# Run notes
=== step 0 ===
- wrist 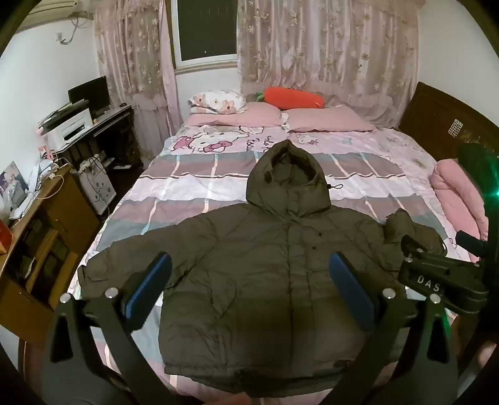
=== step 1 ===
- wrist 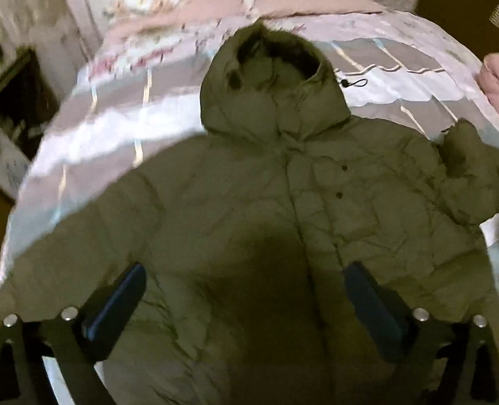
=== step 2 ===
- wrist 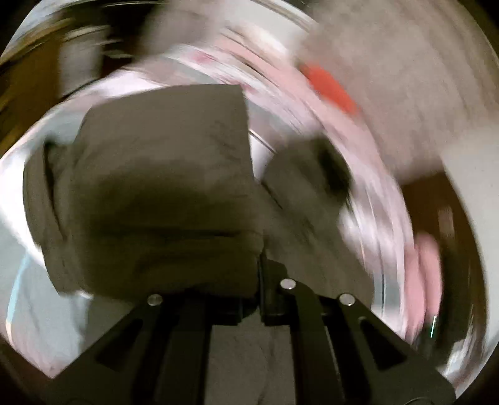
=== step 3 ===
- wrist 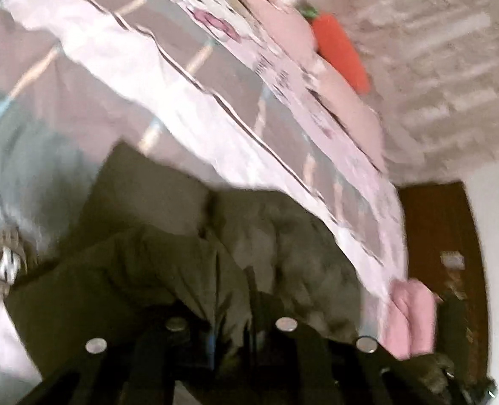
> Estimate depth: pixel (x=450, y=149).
The camera depth at pixel (x=450, y=149) is 137 centimeters.
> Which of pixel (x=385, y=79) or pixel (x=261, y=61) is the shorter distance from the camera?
Of pixel (x=261, y=61) and pixel (x=385, y=79), the one nearer the lens is pixel (x=261, y=61).
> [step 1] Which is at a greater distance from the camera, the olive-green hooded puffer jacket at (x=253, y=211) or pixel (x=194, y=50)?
Comparing how far the olive-green hooded puffer jacket at (x=253, y=211) and pixel (x=194, y=50) are from the camera, the farther is pixel (x=194, y=50).
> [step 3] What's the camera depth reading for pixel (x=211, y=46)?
Pixel (x=211, y=46) is at a depth of 52 centimeters.
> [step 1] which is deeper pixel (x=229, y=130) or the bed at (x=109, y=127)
Between pixel (x=229, y=130) and the bed at (x=109, y=127), the object deeper in the scene is the bed at (x=109, y=127).
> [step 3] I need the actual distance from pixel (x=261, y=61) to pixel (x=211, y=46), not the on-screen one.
Pixel (x=261, y=61) and pixel (x=211, y=46) sit about 21 centimeters from each other.
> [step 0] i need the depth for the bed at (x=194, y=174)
From where the picture was taken, the bed at (x=194, y=174) is about 79 centimeters away.
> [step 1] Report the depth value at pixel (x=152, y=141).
Looking through the camera, pixel (x=152, y=141) is about 45 centimeters away.
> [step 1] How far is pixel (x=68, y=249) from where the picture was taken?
Pixel (x=68, y=249) lies at roughly 30 centimeters from the camera.
